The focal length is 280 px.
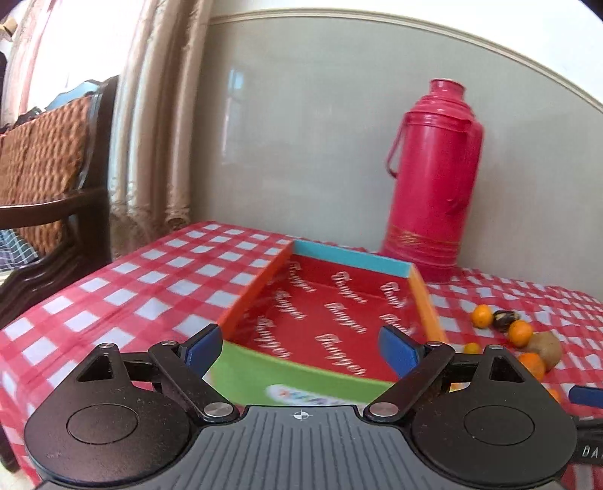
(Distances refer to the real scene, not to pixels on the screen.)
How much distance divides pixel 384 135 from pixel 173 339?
0.542m

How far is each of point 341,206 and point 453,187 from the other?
26.4 centimetres

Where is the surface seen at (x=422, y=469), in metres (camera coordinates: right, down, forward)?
(0.023, 0.041, 0.039)

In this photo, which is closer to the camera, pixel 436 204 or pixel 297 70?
pixel 436 204

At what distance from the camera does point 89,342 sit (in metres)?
0.204

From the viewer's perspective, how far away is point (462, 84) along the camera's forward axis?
1.500 ft

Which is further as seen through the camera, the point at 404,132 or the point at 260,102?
the point at 260,102

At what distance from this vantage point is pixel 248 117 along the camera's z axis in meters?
0.591

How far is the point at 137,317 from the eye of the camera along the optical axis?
25.9cm

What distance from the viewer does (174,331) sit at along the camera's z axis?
0.827 ft

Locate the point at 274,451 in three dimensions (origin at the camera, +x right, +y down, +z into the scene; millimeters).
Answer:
(-5, 39, 47)

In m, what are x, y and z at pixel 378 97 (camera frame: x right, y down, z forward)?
(0.166, -0.350, 0.516)

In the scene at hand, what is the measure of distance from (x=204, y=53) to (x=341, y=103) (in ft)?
1.299

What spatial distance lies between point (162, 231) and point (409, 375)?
669 mm

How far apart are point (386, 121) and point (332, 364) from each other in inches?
20.02

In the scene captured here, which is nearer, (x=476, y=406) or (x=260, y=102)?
(x=476, y=406)

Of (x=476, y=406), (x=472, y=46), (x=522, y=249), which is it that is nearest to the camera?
(x=476, y=406)

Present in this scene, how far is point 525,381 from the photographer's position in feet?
0.191

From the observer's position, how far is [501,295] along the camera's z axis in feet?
1.386

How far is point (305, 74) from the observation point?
533 millimetres

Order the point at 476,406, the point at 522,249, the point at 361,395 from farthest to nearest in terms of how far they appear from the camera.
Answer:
1. the point at 522,249
2. the point at 361,395
3. the point at 476,406

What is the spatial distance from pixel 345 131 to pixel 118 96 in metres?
0.555

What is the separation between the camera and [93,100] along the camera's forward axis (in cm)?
51.4
